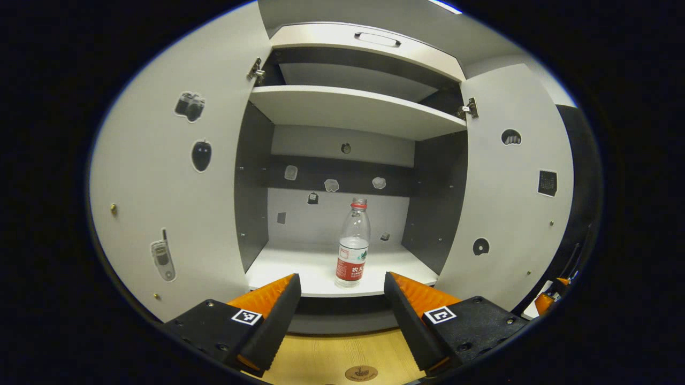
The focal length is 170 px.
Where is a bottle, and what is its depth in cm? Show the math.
Location: (355, 236)
Endpoints: (339, 240), (368, 245)
Size in the image = √((368 − 339)² + (245 − 240)²) = 29 px
Actual size ≈ 5.7 cm
Distance from the camera = focal length × actual size ÷ size in the image = 170 × 5.7 ÷ 29 = 33.4 cm
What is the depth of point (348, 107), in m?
0.344
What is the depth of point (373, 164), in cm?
57.2
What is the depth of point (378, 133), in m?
0.548
